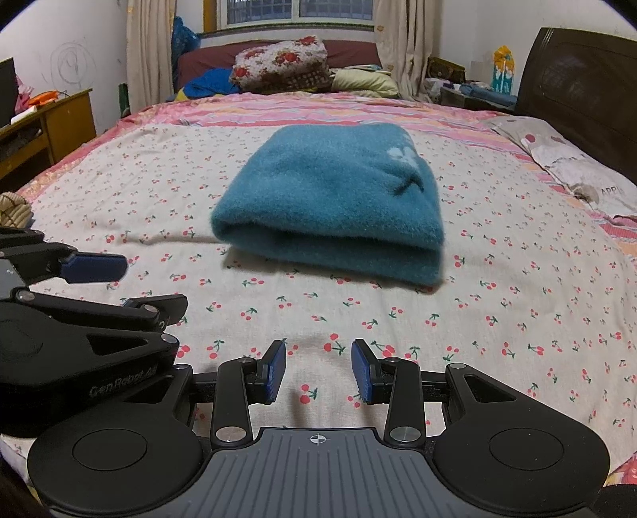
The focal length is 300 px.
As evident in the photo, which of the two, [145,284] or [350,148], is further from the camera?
[350,148]

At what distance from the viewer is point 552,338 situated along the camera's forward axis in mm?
221

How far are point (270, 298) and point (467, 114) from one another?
1282 millimetres

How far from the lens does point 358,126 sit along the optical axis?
0.41 metres

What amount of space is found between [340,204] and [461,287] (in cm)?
14.2

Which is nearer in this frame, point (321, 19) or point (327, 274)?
point (327, 274)

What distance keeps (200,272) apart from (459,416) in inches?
10.49

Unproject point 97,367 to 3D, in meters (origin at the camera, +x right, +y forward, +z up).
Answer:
(-0.062, 0.064, -0.026)

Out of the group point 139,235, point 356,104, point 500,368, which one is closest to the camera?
point 500,368

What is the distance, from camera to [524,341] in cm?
21.9

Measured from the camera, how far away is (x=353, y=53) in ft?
5.64

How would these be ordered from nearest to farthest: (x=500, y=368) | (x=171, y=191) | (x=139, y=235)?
(x=500, y=368) → (x=139, y=235) → (x=171, y=191)

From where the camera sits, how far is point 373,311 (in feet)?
0.81

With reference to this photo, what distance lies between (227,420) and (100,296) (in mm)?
267

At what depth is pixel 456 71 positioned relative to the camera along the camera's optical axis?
5.253 feet

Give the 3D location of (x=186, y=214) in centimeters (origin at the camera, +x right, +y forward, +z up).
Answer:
(-16.7, 34.3, 7.7)

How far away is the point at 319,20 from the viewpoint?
1.70 metres

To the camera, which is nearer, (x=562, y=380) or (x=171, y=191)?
(x=562, y=380)

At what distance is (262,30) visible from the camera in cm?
173.1

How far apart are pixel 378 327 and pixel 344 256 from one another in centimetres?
7.3

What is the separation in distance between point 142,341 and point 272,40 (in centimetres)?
246.1

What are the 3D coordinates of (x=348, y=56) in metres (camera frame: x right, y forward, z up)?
(0.213, 1.724, 1.580)

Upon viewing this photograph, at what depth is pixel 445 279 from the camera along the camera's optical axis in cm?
27.6
